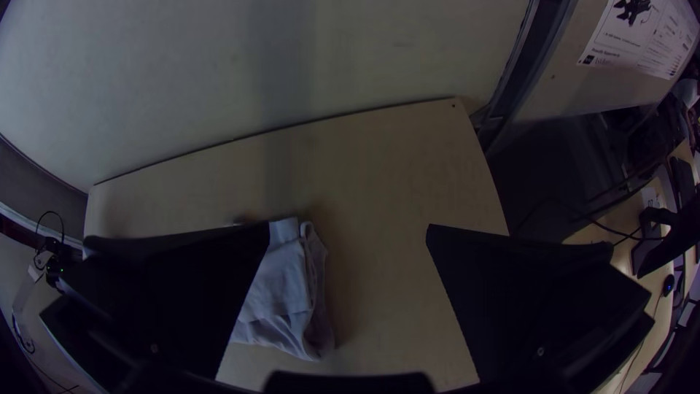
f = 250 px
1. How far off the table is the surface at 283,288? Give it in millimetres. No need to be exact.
15
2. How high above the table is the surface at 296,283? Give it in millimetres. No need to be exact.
21
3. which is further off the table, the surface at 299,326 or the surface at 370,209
surface at 299,326
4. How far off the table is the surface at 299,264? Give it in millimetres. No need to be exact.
29
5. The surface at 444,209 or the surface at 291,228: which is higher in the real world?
surface at 291,228
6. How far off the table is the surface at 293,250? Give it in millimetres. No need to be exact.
31
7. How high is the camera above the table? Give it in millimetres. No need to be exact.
392
